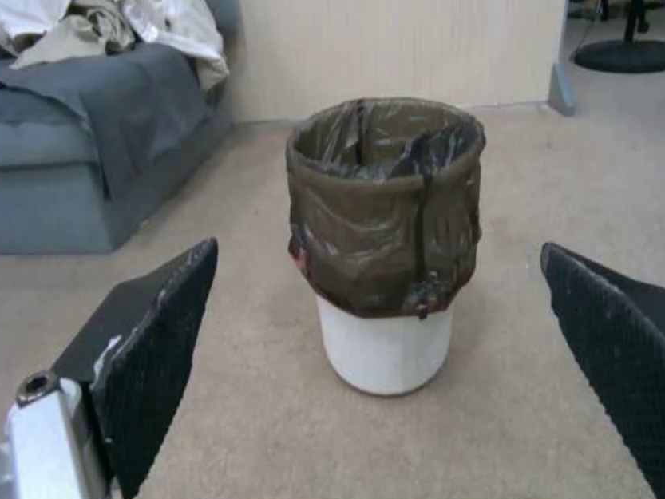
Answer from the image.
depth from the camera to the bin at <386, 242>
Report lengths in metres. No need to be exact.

0.41 m.

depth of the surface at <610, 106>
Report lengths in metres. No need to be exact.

1.30 m.

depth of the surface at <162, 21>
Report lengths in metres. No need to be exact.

1.05 m.

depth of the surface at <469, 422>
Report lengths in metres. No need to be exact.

0.47 m.

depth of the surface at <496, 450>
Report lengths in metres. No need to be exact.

0.44 m.

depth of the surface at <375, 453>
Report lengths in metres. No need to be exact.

0.45 m.

